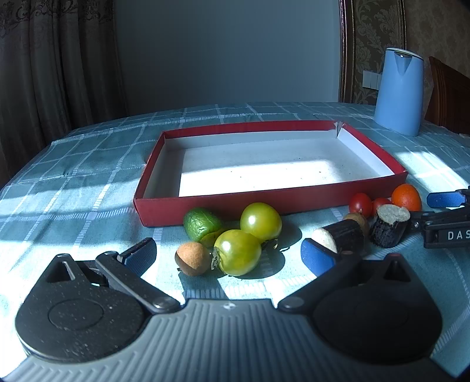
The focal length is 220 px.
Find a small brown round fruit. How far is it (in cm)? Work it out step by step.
Position in the image: (192, 259)
Edge pixels: (174, 259), (211, 259)
Size in the image = 211 − 174 = 37 px
Real size ≈ 2.7 cm
Depth = focal length × real size ÷ size in the image = 220 × 2.7 ÷ 37 = 16.1 cm
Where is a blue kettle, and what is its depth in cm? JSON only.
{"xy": [399, 91], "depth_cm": 39.5}
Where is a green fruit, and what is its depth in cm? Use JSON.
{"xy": [201, 225], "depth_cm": 16.5}
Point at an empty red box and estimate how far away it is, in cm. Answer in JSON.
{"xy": [206, 203], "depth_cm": 18.5}
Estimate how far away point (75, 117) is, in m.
0.785
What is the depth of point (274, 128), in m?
0.359
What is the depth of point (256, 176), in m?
0.271
